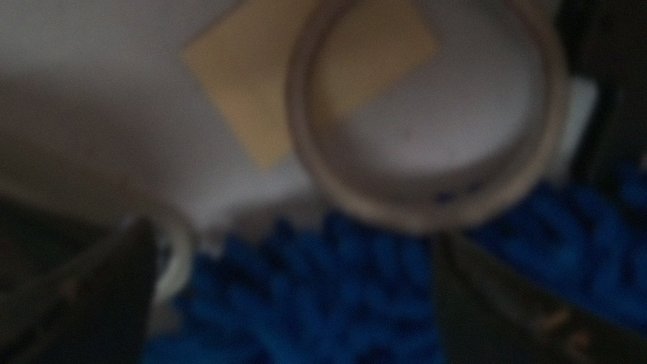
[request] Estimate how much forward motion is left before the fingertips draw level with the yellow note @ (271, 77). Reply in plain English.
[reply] In the gripper's forward direction, the gap from the tips to the yellow note @ (271, 77) measures 88 millimetres.
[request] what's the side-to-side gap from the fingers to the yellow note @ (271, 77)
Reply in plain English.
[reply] The sideways correction needed to align the end effector with the yellow note @ (271, 77) is 9 millimetres left.
